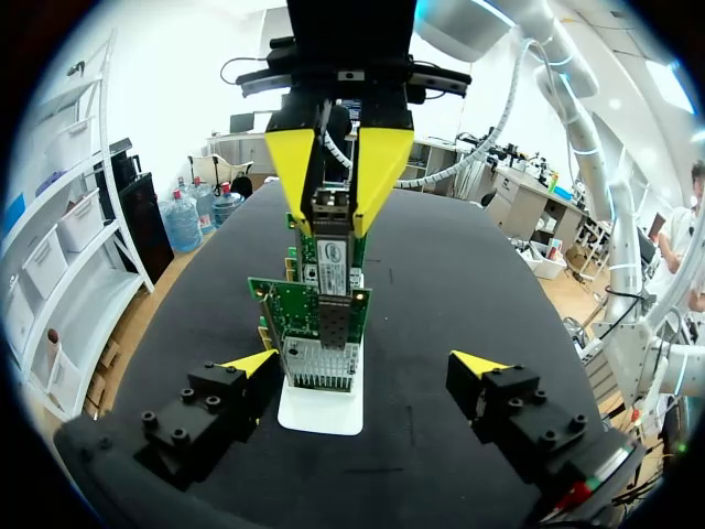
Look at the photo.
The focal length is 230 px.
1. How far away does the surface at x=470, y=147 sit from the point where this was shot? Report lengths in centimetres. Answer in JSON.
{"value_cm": 216.9}
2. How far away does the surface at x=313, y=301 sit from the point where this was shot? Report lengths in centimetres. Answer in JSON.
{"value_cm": 12.2}
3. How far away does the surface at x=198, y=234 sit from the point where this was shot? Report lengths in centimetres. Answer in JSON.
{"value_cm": 148.3}
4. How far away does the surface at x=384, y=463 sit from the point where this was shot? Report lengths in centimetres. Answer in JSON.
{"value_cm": 15.5}
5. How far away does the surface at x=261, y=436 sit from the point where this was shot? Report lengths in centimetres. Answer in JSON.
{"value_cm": 15.8}
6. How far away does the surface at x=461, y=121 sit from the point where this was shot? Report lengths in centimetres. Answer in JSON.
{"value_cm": 227.2}
